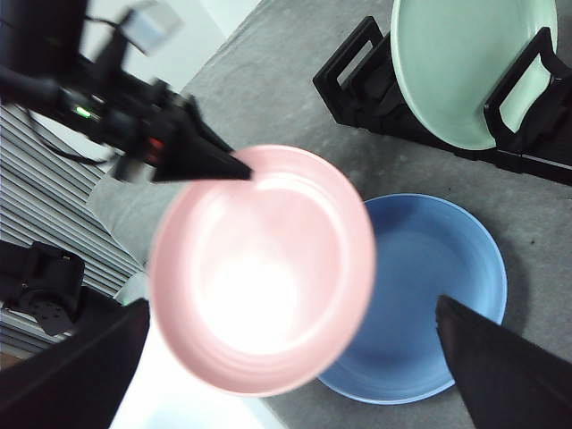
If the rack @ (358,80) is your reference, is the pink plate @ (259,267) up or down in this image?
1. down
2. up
1.
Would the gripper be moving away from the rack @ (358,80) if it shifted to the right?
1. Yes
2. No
2.
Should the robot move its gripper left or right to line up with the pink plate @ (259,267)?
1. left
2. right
1.
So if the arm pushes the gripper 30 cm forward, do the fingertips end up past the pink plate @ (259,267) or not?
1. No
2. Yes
2.
